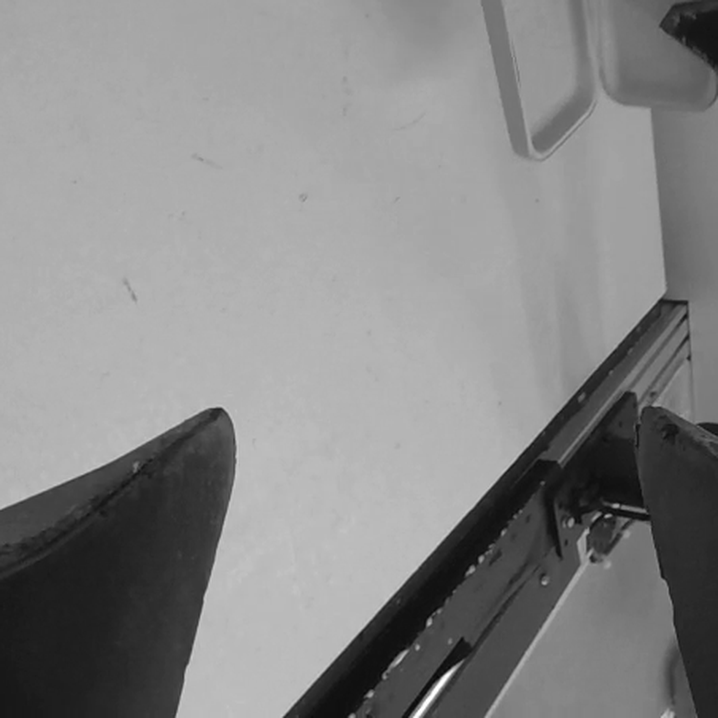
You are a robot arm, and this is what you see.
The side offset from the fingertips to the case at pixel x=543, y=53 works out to 55 millimeters right.
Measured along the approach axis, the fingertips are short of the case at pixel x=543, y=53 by 258 millimeters.
